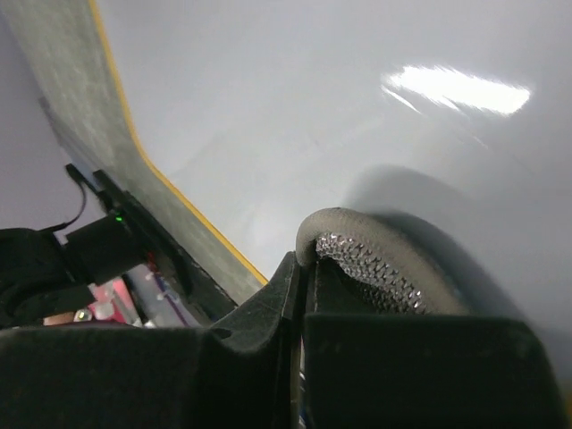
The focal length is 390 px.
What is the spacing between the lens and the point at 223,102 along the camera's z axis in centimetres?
16.0

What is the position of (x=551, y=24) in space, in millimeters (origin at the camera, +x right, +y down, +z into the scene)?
(44, -31, 59)

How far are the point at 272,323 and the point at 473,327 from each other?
0.05 meters

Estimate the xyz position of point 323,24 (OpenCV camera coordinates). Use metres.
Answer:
(0.010, -0.049, 0.099)

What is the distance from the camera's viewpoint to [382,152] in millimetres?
103

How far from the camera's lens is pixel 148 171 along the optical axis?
0.31 metres

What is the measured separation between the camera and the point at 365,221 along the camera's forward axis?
0.11 meters

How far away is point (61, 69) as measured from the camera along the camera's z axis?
0.39 meters

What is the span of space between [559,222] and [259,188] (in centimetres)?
12.0

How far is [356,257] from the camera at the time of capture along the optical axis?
11.8cm

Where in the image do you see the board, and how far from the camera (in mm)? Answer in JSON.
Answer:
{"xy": [298, 89], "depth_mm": 119}

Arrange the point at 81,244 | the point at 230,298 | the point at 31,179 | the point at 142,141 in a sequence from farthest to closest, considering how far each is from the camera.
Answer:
the point at 31,179, the point at 81,244, the point at 230,298, the point at 142,141

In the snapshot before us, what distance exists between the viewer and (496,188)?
0.08m

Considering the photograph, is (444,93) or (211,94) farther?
(211,94)

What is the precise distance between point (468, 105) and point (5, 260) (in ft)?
1.29

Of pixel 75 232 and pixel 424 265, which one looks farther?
pixel 75 232

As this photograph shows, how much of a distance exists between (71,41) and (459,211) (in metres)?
0.33

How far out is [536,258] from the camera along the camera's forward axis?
0.08 meters
